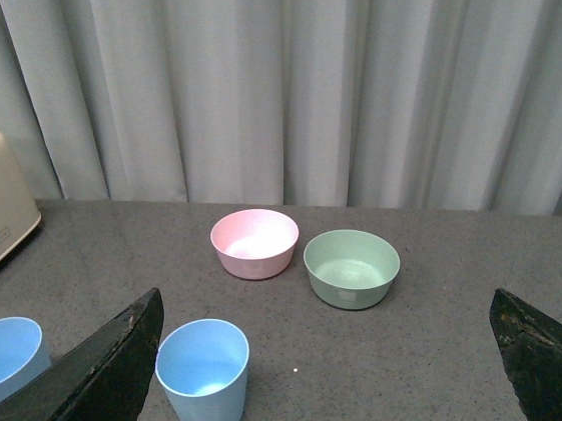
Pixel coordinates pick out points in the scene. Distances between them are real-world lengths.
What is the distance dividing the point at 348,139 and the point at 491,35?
252 mm

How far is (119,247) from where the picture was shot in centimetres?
59.9

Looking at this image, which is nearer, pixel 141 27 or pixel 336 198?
pixel 141 27

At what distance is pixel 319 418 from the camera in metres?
0.36

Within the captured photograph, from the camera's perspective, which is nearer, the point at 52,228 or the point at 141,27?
the point at 141,27

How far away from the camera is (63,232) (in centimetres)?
63.4

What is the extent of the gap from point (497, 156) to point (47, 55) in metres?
0.70

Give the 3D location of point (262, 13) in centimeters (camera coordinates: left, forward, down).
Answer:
(2.5, 54.3, -27.0)

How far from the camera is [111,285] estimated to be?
0.53 meters

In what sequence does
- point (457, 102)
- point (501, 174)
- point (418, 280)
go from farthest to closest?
point (501, 174), point (457, 102), point (418, 280)

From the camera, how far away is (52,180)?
70.7cm

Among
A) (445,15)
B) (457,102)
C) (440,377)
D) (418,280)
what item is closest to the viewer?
(440,377)

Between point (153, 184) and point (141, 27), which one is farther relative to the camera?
point (153, 184)

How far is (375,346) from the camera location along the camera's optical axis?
0.43 metres

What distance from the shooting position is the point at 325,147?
2.137ft

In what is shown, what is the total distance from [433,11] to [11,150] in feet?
2.06

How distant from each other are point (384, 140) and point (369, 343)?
1.176 feet

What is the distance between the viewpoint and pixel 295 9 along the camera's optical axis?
0.56m

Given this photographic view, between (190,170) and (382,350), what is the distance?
43.6 cm

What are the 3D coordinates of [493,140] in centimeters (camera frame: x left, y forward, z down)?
(-34.0, 63.0, -11.2)

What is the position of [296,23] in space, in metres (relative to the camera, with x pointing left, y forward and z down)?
(-0.022, 0.574, -0.271)

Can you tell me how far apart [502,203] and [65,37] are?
76.4 centimetres

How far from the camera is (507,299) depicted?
93 mm
